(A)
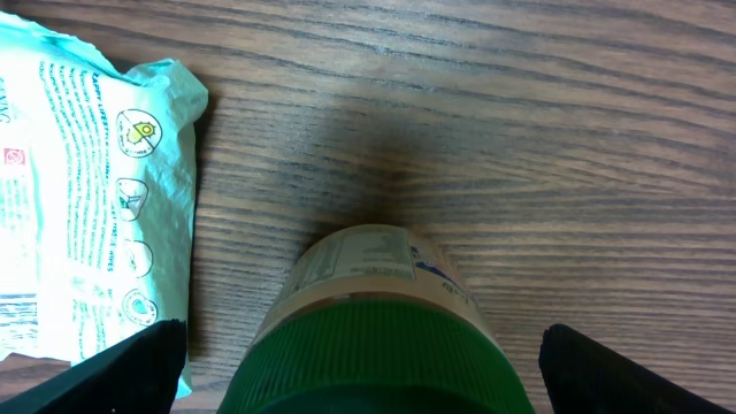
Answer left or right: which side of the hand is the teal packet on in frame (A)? left
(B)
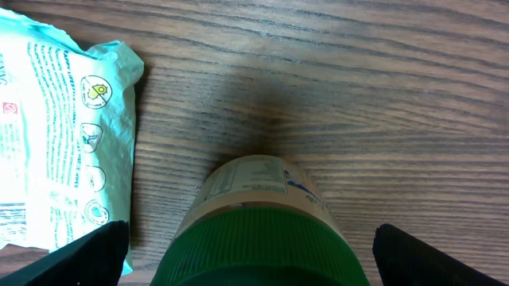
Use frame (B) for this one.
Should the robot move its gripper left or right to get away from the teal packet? right
